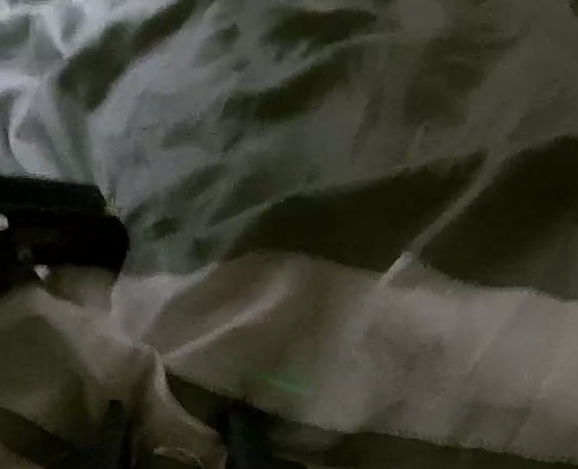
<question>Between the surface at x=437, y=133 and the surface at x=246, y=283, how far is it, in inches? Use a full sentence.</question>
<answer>The estimated distance from the surface at x=437, y=133 to the surface at x=246, y=283 is 3.5 inches.</answer>
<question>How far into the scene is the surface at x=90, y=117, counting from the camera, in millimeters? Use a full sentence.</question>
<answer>From the viewpoint of this photo, the surface at x=90, y=117 is 195 millimeters away.</answer>
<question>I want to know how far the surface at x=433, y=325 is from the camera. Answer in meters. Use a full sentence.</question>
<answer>From the lens, the surface at x=433, y=325 is about 0.111 meters away.</answer>
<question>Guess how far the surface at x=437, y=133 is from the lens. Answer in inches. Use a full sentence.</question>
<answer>The z-distance from the camera to the surface at x=437, y=133 is 6.6 inches.</answer>
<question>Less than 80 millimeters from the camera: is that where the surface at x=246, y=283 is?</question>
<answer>no</answer>
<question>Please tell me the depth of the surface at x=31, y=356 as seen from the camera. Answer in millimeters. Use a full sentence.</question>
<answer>The range from the camera to the surface at x=31, y=356 is 115 millimeters.</answer>
